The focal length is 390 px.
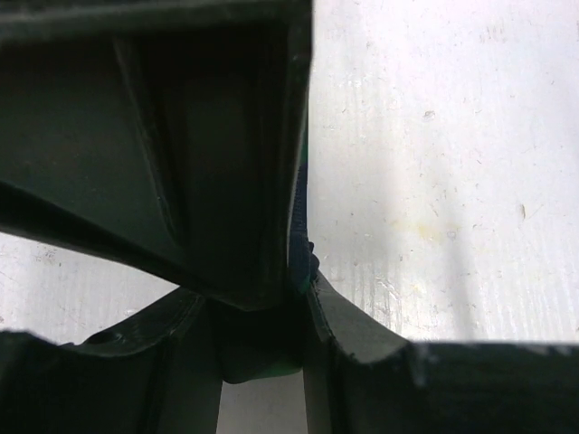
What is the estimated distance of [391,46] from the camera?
18.1cm

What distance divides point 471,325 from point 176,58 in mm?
148

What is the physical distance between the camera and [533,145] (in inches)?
6.92

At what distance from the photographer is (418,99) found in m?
0.177

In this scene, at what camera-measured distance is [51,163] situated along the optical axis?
66mm

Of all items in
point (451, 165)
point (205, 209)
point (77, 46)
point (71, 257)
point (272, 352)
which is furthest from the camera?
point (451, 165)

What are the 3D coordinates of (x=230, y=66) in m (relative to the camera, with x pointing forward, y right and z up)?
(0.063, -0.010, 0.024)

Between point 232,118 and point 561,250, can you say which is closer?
point 232,118

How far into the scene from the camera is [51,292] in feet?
0.483

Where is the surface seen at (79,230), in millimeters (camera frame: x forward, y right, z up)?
(72, -39, -2)

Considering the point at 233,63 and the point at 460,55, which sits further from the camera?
the point at 460,55

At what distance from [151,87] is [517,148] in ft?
0.549

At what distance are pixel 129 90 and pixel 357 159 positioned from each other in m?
0.121

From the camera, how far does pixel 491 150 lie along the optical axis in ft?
0.570

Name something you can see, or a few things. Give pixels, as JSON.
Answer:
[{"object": "tie", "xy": [299, 231]}]

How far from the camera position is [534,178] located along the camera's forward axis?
172 millimetres

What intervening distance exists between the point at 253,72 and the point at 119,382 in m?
0.049

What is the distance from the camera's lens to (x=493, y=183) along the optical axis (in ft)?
0.559
